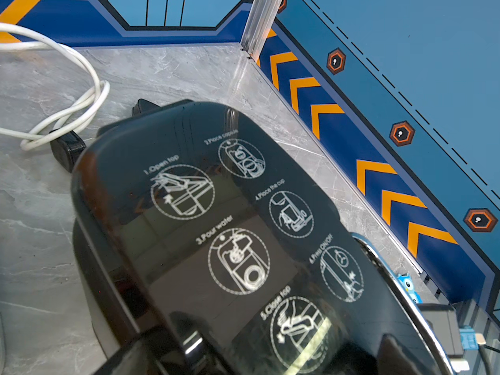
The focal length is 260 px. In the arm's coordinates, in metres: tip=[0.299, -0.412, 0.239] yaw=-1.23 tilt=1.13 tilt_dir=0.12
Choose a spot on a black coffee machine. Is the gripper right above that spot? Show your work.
Black coffee machine: pixel (254, 314)
Spot straight below the gripper: (263, 349)
Error right in the picture ≈ -0.009 m
Error up in the picture ≈ 0.008 m
Picture right, in the arm's axes = (cos(yaw), sin(yaw)) = (cos(-1.23), sin(-1.23)) = (0.334, -0.942)
Picture up, in the arm's axes = (-sin(yaw), cos(yaw)) = (0.942, 0.334)
Move = error right · picture right + error up · picture up = -0.009 · (0.334, -0.942) + 0.008 · (0.942, 0.334) = (0.005, 0.011) m
Target = tip + move = (0.299, -0.412) + (0.005, 0.011) = (0.304, -0.401) m
Distance to move = √(0.005² + 0.011²) = 0.012 m
Lined up (within 0.02 m)? 0.012 < 0.02, so yes
